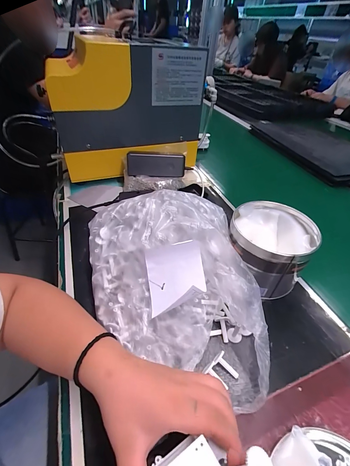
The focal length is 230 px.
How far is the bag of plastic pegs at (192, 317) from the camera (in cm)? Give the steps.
Endpoints: (101, 208), (261, 406)
Actual size ≈ 34.0 cm
Size in the image = √((261 - 101)² + (406 - 208)²) = 255 px
Depth = focal length · actual size / size in the image = 230 · 34.0 / 255 = 30.7 cm
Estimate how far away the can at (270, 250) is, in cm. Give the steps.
Endpoints: (273, 201), (273, 299)
Actual size ≈ 16.1 cm
Size in the image = 299 - 201 = 98 px
Depth = focal length · actual size / size in the image = 230 · 16.1 / 98 = 37.8 cm
